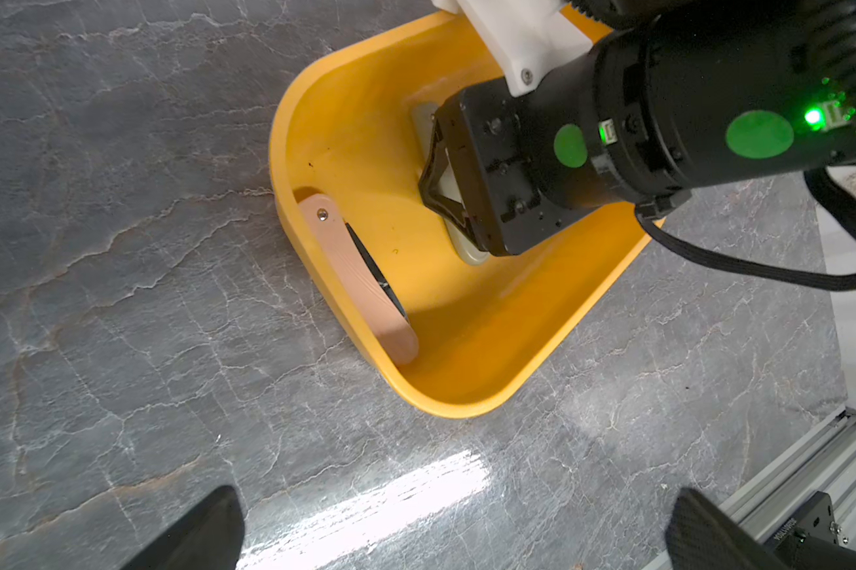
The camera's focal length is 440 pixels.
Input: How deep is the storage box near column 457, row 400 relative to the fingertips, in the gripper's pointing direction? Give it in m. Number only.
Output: 0.092
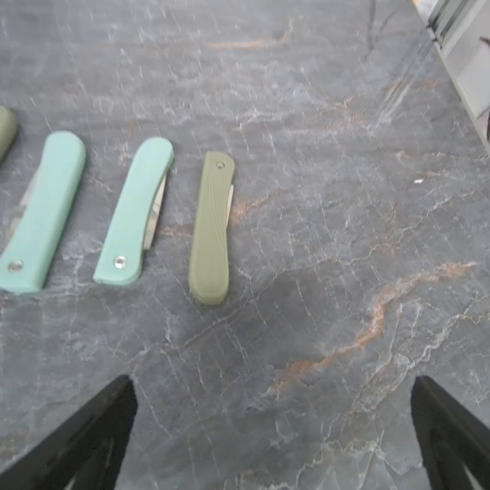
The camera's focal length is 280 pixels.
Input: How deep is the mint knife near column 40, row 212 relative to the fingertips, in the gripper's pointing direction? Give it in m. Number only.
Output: 0.087
